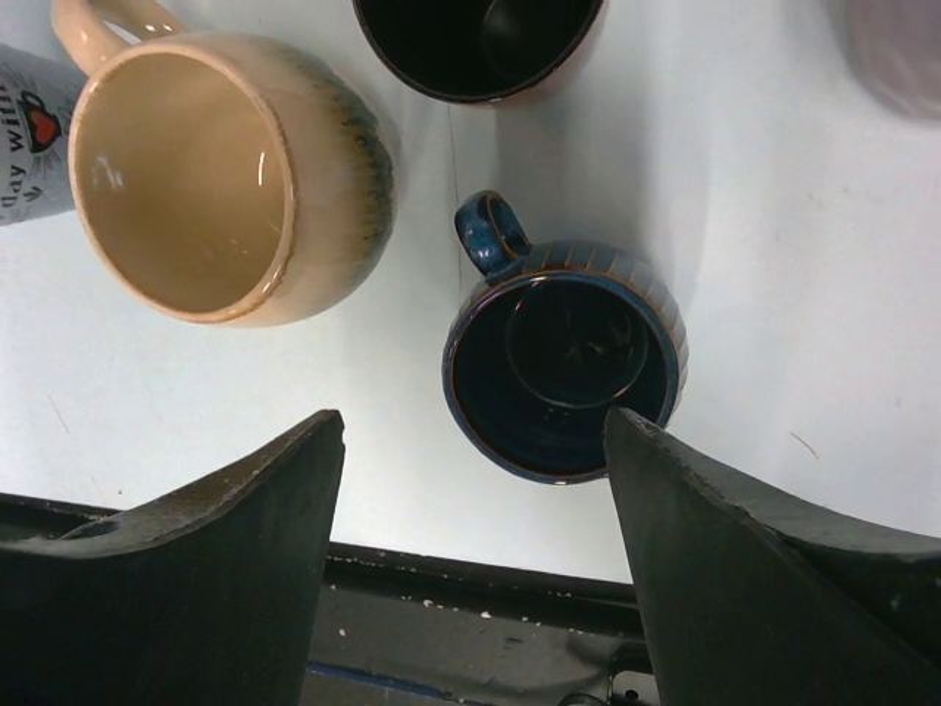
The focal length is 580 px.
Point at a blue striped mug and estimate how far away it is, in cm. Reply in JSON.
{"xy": [569, 331], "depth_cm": 23.8}
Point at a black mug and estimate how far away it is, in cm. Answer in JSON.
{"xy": [456, 50], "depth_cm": 19.4}
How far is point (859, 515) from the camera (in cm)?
23.3
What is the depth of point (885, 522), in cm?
23.1
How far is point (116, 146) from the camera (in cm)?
18.8
